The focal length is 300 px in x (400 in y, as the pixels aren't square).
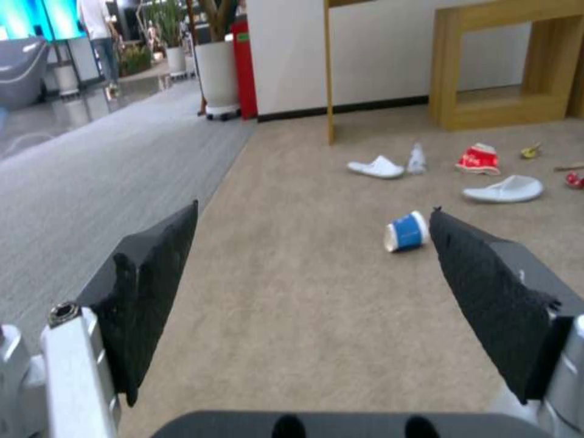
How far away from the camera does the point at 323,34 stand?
2025 millimetres

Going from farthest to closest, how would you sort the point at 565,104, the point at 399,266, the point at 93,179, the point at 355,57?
the point at 355,57 > the point at 93,179 > the point at 565,104 > the point at 399,266

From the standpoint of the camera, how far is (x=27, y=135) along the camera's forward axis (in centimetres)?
316.0

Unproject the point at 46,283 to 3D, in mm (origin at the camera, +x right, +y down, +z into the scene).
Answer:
(-825, 153, 982)

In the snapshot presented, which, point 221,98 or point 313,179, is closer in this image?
point 313,179

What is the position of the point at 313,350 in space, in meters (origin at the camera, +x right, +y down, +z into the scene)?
(0.045, 0.209, 0.648)

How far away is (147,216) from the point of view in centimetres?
127.4

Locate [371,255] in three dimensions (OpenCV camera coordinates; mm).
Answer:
(231, 72, 877)

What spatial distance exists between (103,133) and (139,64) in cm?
386.7

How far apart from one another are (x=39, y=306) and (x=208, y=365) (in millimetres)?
632

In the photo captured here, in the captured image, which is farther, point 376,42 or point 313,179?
point 376,42

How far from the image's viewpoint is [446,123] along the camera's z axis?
1.663m

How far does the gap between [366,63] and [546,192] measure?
1351 mm

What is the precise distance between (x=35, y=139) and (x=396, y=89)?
3.411m

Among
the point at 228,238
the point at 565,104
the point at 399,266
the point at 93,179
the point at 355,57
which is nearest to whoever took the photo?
the point at 399,266

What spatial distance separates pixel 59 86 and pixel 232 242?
635.7 cm

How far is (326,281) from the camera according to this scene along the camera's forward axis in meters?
0.812

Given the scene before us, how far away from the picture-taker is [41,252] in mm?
1149

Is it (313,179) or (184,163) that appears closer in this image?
(313,179)

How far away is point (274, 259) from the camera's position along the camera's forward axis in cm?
92.1

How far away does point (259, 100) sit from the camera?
7.255 feet

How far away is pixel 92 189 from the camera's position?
1.621 m

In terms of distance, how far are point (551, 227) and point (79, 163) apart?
2584 mm
